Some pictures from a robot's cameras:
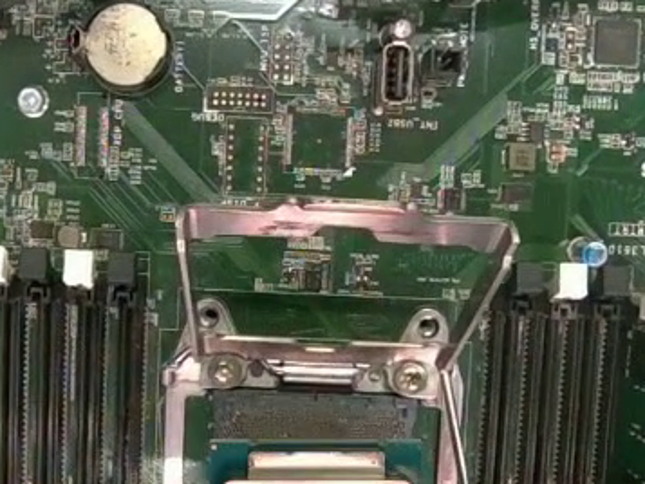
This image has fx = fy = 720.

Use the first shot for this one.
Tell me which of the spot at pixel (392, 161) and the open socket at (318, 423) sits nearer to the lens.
Measured from the camera, the closer of the spot at pixel (392, 161) and the open socket at (318, 423) is the open socket at (318, 423).
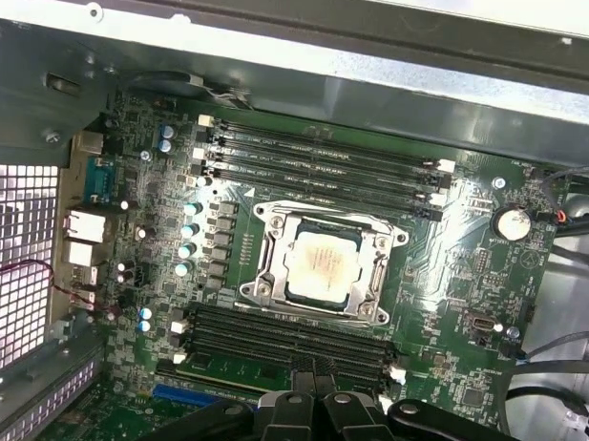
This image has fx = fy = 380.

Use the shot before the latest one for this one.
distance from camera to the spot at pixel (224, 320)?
The distance between the lens and the spot at pixel (224, 320) is 7.2 inches.
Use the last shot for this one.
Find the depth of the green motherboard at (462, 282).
The distance from the camera to the green motherboard at (462, 282) comes out to 10.0 inches.
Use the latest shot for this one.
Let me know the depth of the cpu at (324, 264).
The cpu at (324, 264) lies at roughly 9.8 inches from the camera.
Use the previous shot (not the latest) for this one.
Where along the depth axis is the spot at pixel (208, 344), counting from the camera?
The spot at pixel (208, 344) is at a depth of 7.0 inches.
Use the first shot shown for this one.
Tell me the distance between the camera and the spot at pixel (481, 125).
The distance between the lens and the spot at pixel (481, 125) is 7.3 inches.
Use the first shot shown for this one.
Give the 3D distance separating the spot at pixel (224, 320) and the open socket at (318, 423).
Going straight from the spot at pixel (224, 320) to the open socket at (318, 423) covers 1.7 inches.
